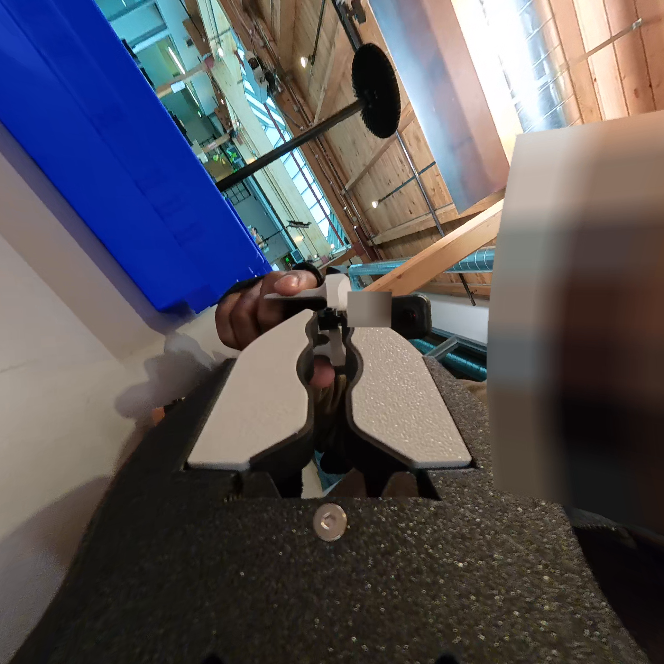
- camera to the spot at pixel (454, 325) distance pls
Roughly is fine.
- about 3.6 metres
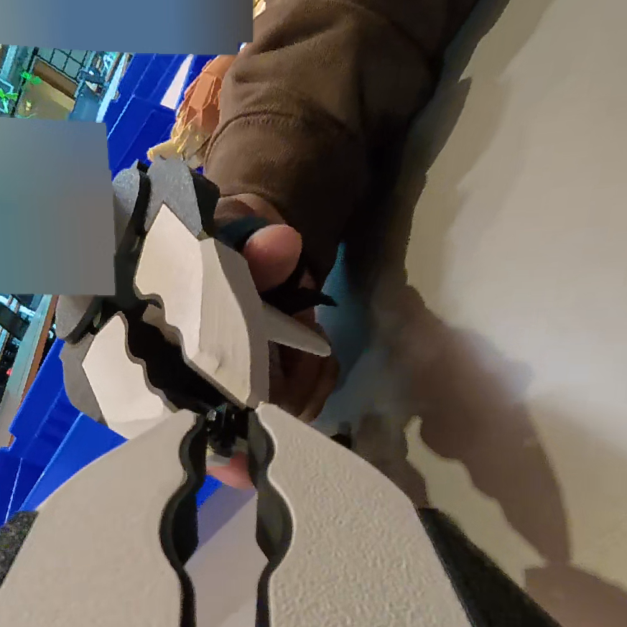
- camera to the spot at pixel (187, 149) distance pls
Roughly is fine.
- about 0.5 metres
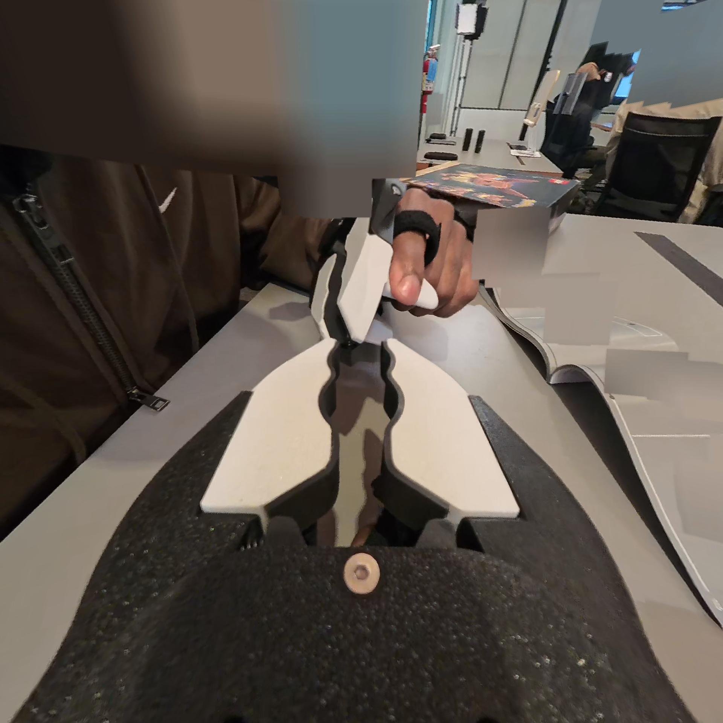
- camera to the spot at pixel (236, 228) distance pls
Roughly is fine.
- about 0.3 metres
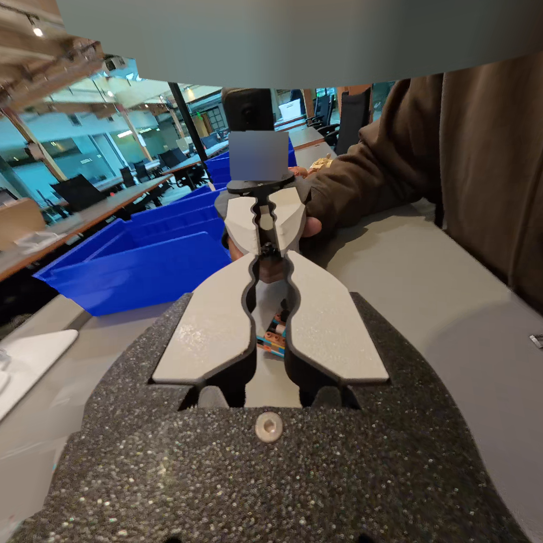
- camera to the spot at pixel (379, 286) distance pls
Roughly is fine.
- about 0.3 metres
